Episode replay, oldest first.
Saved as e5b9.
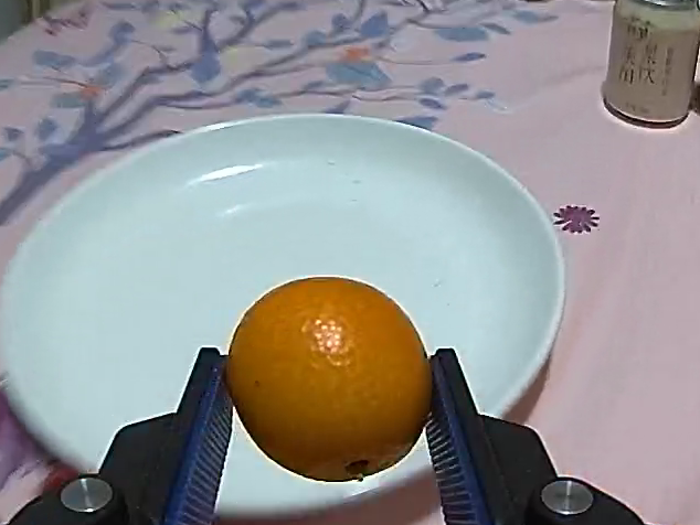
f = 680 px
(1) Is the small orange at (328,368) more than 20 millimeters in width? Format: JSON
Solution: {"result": true}
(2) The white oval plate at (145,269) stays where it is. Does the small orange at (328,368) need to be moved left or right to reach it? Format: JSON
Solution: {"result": "left"}
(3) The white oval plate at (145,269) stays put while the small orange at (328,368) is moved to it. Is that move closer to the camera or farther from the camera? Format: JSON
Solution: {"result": "farther"}
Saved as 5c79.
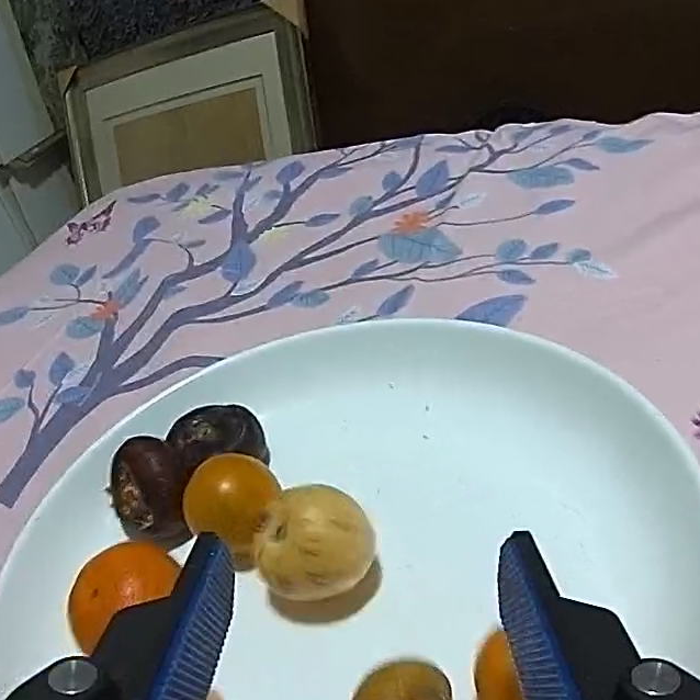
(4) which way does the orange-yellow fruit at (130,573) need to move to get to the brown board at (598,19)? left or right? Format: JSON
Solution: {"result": "right"}
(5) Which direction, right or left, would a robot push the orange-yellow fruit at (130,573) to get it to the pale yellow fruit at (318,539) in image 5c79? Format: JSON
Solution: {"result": "right"}
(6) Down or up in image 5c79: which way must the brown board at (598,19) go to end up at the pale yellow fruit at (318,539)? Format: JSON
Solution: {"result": "down"}
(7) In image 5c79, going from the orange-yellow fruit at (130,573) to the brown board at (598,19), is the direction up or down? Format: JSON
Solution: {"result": "up"}
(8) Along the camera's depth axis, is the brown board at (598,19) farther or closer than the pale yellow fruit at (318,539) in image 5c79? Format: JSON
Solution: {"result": "farther"}
